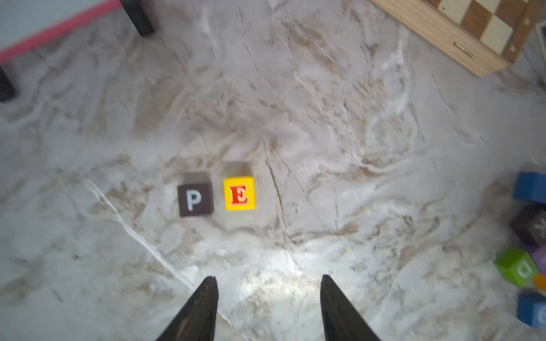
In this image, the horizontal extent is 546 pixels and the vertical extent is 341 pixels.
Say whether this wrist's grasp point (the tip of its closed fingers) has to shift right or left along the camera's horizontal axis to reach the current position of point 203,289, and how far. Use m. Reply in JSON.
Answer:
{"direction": "left", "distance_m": 0.029}

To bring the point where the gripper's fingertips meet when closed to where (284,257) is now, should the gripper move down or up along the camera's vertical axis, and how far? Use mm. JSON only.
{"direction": "down", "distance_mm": 32}

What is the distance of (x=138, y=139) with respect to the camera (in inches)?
7.42

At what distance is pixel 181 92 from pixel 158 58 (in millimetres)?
35

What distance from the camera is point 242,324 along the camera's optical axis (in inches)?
8.32

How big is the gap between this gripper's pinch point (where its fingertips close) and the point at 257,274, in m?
0.124

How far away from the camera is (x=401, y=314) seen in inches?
8.95

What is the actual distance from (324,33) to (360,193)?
0.529ft

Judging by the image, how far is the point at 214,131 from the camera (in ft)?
0.637

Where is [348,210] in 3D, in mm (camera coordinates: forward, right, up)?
(212, 87, -35)

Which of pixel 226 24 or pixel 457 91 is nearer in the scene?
pixel 226 24

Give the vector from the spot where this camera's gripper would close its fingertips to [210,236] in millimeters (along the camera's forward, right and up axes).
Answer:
(106, -62, -8)

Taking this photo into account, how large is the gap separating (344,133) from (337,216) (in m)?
0.085

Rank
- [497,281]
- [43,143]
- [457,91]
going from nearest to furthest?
[43,143] → [457,91] → [497,281]

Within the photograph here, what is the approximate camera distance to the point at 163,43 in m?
0.184

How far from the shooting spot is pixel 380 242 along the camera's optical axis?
21.8 cm

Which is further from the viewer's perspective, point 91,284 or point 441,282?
point 441,282

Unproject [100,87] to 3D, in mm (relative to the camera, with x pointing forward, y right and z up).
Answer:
(182, -160, 80)

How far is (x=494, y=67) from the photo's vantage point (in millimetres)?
191

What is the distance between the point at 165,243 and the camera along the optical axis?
7.79 inches

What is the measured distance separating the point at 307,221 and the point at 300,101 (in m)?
0.119

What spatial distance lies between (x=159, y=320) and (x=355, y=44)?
1.115ft

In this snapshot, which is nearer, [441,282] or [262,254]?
[262,254]

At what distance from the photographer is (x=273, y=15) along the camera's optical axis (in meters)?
0.191

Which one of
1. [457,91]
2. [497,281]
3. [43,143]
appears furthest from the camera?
[497,281]

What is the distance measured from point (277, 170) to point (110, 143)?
0.545ft

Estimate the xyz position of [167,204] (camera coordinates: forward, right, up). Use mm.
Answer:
(195, -104, -26)
